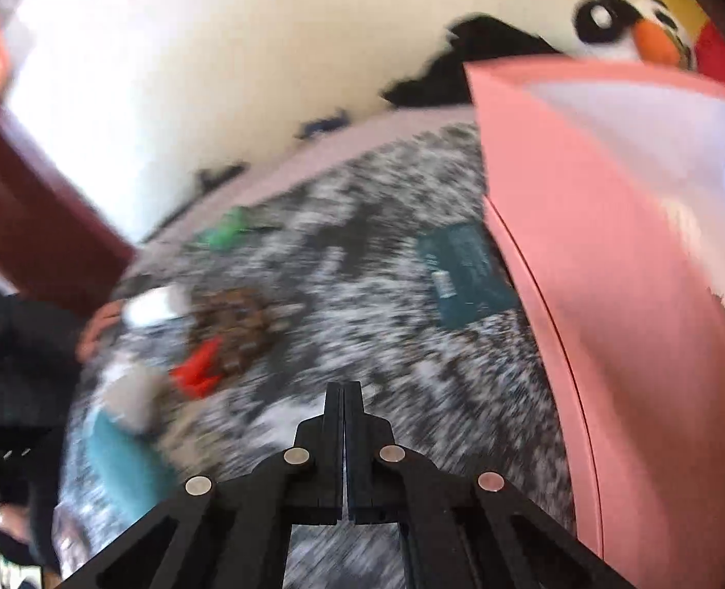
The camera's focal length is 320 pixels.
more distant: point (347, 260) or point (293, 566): Point (347, 260).
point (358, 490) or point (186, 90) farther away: Point (186, 90).
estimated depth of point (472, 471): 133 mm.
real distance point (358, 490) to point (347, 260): 206 mm.
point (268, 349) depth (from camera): 234 mm.
